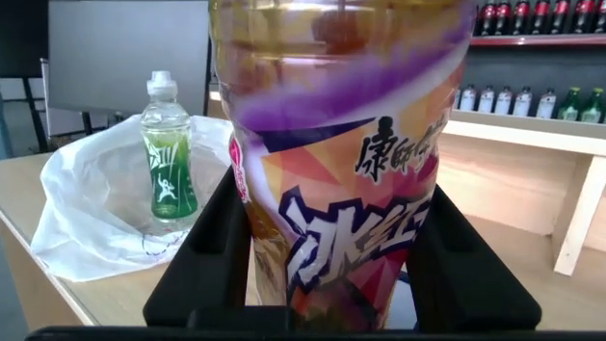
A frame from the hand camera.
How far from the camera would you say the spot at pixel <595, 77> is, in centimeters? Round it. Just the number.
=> 155
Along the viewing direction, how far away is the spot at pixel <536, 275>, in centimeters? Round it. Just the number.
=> 42
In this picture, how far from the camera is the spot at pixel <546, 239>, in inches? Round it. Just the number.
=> 20
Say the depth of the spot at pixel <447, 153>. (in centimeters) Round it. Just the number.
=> 58
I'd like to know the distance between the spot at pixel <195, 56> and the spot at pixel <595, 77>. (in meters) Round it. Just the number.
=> 1.87
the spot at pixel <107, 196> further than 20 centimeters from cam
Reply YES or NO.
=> YES
